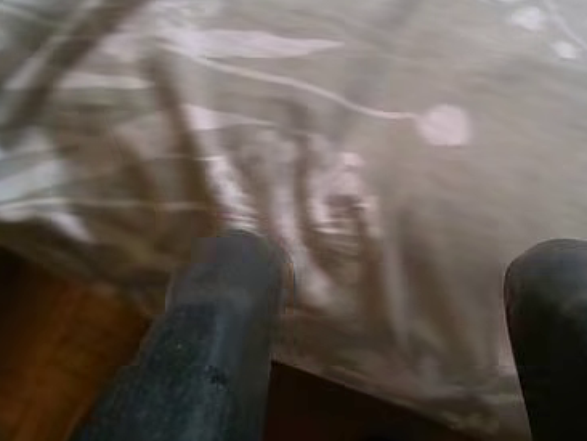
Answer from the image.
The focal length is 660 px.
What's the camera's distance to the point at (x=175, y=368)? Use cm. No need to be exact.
6 centimeters

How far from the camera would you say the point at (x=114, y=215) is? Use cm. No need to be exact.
31 centimeters

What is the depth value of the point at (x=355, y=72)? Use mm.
292 millimeters

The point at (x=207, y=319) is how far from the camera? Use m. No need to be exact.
0.07 meters

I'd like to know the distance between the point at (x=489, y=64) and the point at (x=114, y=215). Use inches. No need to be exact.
7 inches

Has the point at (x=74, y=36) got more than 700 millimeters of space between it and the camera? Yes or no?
no

